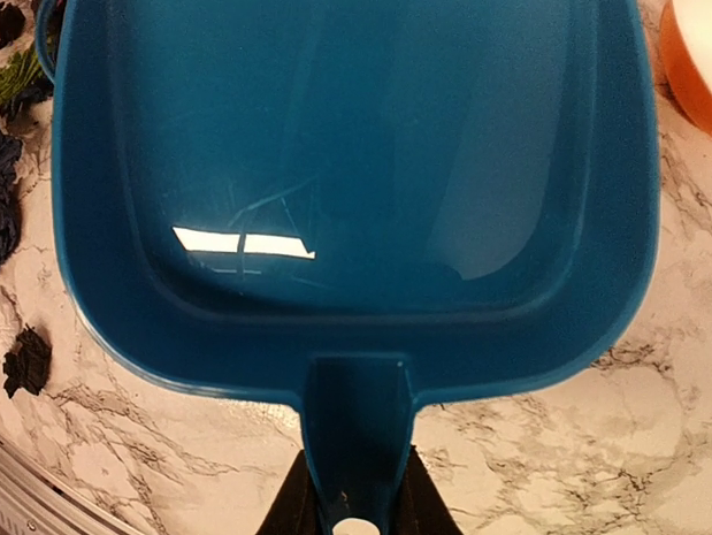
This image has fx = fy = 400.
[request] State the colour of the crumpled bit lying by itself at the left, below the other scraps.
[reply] It is black or very dark.
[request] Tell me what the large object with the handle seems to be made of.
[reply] It seems to be made of smooth, shiny plastic.
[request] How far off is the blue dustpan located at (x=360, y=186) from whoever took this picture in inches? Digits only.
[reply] 3.1
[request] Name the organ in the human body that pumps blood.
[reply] The heart
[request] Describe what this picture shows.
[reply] A gripper holds a blue dustpan-like object by its handle over a marble-patterned surface, with dark crumpled bits on the left and an orange and white object at the upper right.
